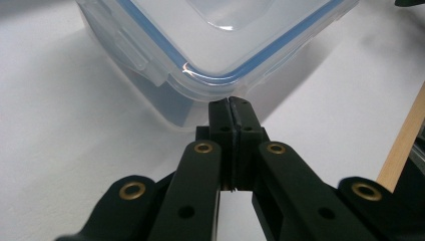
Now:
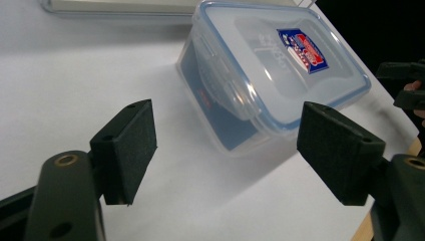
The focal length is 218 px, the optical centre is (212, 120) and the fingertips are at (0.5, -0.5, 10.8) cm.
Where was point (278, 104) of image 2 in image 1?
[214, 44]
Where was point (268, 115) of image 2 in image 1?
[191, 70]
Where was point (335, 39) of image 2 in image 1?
out of view
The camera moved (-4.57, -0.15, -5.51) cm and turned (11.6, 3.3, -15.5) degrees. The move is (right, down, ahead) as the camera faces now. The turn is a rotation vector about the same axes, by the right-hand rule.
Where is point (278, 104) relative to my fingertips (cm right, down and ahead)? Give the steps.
Same point in image 1: (214, 44)
Lens distortion: small
Corrected for the turn = (214, 44) rotated by (-11.6, -3.3, 15.5) degrees = (215, 92)
Disparity in x = 215 - 278 = -63 px
Pixels from centre = 215 - 212 = 3 px
Depth = (focal length * move right - pixels from centre * move ahead) / disparity = (218 * (-4.57) - 3 * (-5.51)) / (-63) = (-996.26 - (-16.53)) / (-63) = -979.73 / (-63) = 15.6 cm
Right of the camera = (x - centre x) * depth / focal length = (278 - 212) * 15.6 / 218 = 4.7 cm
Down from the camera = (y - centre y) * depth / focal length = (104 - 120) * 15.6 / 218 = -1.1 cm
Offset = (right, down, depth) - fingertips = (4.7, -1.1, 15.6) - (0.5, -0.5, 10.8) = (4.2, -0.6, 4.8) cm
Would the fingertips close on that exact spot? no
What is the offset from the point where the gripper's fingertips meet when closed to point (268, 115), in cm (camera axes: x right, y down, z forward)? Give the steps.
Same point in image 1: (191, 70)
Lens distortion: small
Corrected for the turn = (191, 70) rotated by (-11.6, -3.3, 15.5) degrees = (187, 109)
Disparity in x = 187 - 268 = -81 px
Pixels from centre = 187 - 212 = -25 px
Depth = (focal length * move right - pixels from centre * move ahead) / disparity = (218 * (-4.57) - (-25) * (-5.51)) / (-81) = (-996.26 - 137.75) / (-81) = -1134.01 / (-81) = 14.0 cm
Right of the camera = (x - centre x) * depth / focal length = (268 - 212) * 14.0 / 218 = 3.6 cm
Down from the camera = (y - centre y) * depth / focal length = (115 - 120) * 14.0 / 218 = -0.3 cm
Offset = (right, down, depth) - fingertips = (3.6, -0.3, 14.0) - (0.5, -0.5, 10.8) = (3.1, 0.2, 3.2) cm
Would the fingertips close on that exact spot? no
